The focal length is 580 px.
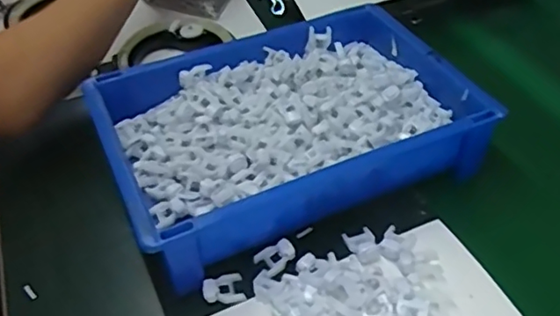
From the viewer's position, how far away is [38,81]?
55.7cm

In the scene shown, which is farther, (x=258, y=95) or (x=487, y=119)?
(x=258, y=95)

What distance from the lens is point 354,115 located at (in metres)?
0.493

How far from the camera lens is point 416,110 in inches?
19.97

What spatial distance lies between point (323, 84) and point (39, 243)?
29.7 centimetres

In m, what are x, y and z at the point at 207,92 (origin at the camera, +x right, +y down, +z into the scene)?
(-0.064, -0.058, 0.513)

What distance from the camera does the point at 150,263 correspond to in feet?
1.279

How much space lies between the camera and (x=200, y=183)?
0.453m

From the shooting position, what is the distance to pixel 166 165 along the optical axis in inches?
18.96

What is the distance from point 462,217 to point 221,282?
200 millimetres

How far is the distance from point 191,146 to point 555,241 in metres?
0.314

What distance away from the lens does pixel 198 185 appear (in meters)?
0.456

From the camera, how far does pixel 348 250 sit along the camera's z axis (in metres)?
0.439

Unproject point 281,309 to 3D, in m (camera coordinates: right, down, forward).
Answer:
(0.001, 0.103, 0.393)

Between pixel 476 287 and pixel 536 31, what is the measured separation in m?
0.476

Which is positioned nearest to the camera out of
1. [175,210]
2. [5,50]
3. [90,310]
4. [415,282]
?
[415,282]

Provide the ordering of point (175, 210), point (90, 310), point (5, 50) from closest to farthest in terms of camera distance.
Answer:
point (175, 210) → point (5, 50) → point (90, 310)

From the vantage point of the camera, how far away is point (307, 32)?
0.556 metres

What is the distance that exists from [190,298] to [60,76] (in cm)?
28.1

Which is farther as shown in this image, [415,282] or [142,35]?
[142,35]

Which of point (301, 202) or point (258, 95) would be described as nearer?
point (301, 202)

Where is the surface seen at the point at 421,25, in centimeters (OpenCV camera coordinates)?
(16.8, -15.8, 68.4)

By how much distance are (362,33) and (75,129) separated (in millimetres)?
313
